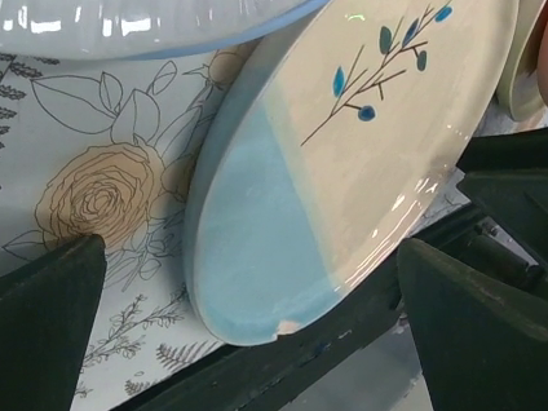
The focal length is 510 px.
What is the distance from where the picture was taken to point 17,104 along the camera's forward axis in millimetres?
110

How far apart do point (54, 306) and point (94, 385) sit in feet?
0.323

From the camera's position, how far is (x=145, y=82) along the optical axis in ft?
0.431

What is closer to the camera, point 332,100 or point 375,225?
point 332,100

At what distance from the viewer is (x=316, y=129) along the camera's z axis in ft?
0.618

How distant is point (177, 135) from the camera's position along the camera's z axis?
5.95 inches

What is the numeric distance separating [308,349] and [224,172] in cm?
24.0

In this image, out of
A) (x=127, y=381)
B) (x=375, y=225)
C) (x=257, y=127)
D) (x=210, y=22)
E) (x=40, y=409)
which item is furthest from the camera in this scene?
(x=375, y=225)

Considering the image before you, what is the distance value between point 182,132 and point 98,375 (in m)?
0.104

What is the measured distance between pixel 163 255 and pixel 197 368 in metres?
0.104

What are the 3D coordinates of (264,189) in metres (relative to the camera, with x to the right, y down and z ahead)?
(-0.004, -0.006, 0.188)

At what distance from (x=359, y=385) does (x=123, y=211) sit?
0.499 metres

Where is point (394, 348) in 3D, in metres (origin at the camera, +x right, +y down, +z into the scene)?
(0.141, 0.167, 0.603)

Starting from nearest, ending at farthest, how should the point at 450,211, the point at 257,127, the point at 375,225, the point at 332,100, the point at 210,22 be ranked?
the point at 210,22, the point at 257,127, the point at 332,100, the point at 375,225, the point at 450,211

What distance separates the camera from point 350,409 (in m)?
0.638

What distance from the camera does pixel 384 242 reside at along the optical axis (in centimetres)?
30.3

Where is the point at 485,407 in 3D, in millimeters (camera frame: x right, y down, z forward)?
(39, 37, 96)

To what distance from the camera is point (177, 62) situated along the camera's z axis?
13.5cm

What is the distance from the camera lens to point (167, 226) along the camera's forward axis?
173mm

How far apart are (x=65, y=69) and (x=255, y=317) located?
15.8 cm

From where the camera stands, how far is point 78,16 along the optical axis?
0.210ft

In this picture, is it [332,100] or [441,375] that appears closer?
[441,375]
